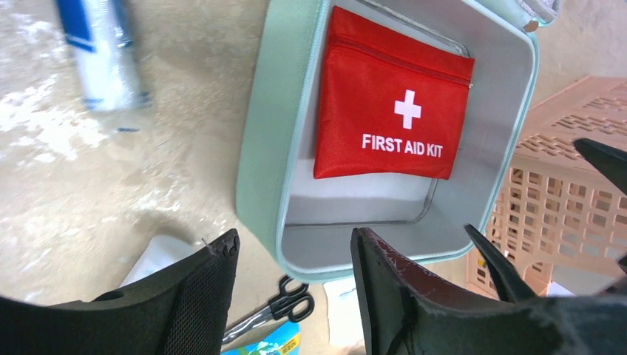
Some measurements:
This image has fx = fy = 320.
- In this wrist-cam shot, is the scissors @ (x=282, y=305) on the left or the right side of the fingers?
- left
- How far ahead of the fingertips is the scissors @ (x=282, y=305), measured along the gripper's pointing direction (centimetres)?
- 4.4 centimetres
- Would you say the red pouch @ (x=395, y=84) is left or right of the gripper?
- right
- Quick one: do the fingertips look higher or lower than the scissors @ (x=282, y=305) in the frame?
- higher
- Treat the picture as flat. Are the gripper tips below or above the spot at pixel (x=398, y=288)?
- above
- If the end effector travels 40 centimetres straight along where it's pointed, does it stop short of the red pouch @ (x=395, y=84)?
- no
